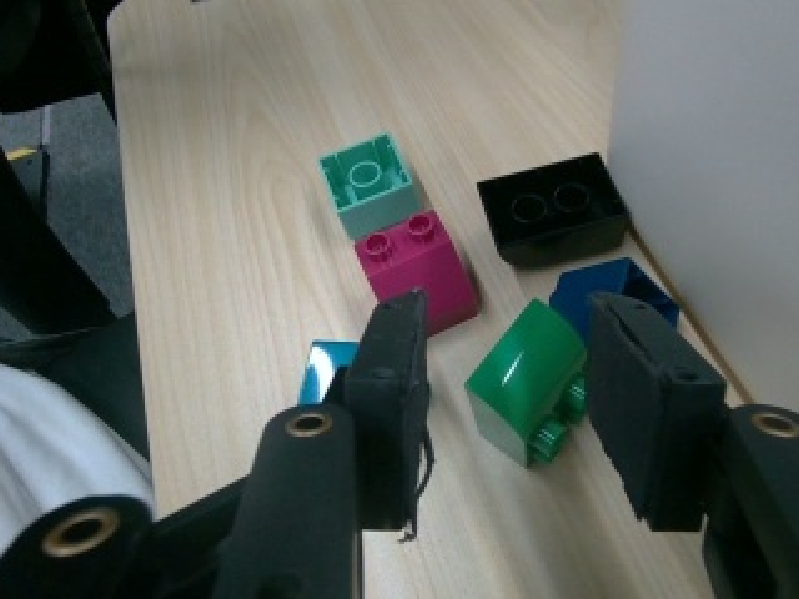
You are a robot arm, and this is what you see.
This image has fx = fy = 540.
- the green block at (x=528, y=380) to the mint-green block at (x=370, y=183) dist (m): 0.110
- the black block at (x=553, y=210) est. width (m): 0.047
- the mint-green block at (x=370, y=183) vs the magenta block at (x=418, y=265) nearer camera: magenta block
